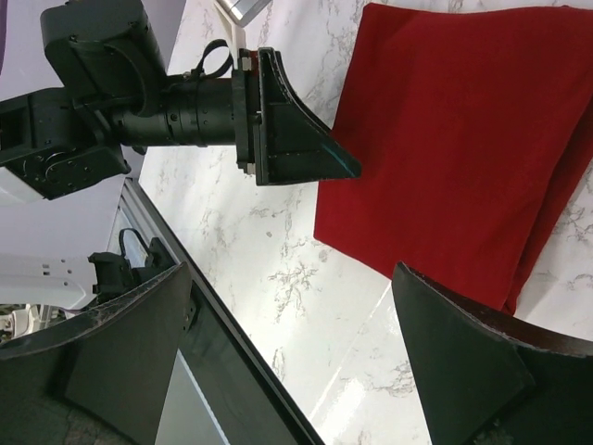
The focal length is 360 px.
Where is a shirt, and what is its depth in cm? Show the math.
Pixel: (463, 139)
Opposite edges: (339, 107), (585, 172)
Apparent size = √((585 − 339)² + (172 − 107)²) = 254 px
Actual size ≈ 20.2 cm
Distance = focal length × actual size / apparent size = 360 × 20.2 / 254 = 28.6 cm
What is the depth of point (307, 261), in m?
0.414
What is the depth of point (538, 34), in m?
0.241
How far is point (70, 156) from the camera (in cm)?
27.5
